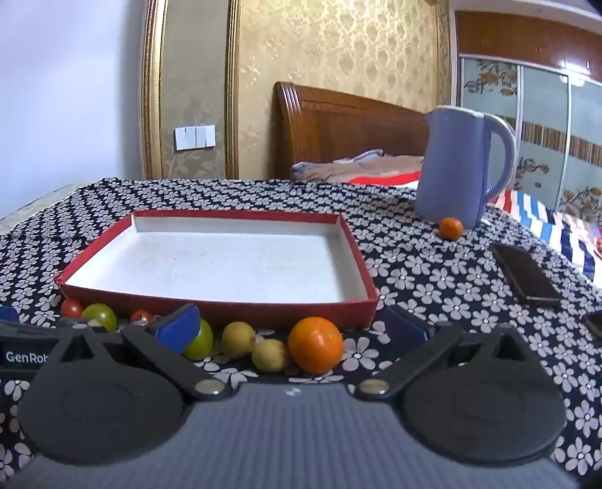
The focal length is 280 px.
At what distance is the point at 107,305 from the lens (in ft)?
0.722

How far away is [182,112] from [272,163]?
539 mm

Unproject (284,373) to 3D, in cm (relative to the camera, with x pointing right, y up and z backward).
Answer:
(-0.5, -10.0, -19.1)

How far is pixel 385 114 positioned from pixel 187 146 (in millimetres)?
1366

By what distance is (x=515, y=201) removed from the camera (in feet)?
4.773

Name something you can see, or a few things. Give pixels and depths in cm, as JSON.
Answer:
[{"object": "black phone", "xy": [525, 278], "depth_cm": 28.6}, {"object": "tall blue jug", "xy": [463, 166], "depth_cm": 44.4}, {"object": "box", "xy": [263, 312], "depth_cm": 22.2}, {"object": "smaller orange", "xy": [450, 228], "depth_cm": 41.6}]

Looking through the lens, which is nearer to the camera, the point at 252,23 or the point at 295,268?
the point at 295,268

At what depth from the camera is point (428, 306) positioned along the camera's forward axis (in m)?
0.264

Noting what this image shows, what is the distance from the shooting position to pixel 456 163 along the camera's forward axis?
45.1cm

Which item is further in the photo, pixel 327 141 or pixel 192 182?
pixel 327 141

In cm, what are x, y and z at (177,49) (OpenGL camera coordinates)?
(-45.0, 74.3, -85.4)

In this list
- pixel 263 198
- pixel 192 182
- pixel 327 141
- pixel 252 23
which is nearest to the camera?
pixel 263 198

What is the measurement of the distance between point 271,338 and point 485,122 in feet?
1.706

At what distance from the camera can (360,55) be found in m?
1.515

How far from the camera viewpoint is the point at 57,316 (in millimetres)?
209

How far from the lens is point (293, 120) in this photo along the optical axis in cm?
125.1

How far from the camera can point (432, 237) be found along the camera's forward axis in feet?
1.403

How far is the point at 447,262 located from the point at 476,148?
25.7 centimetres
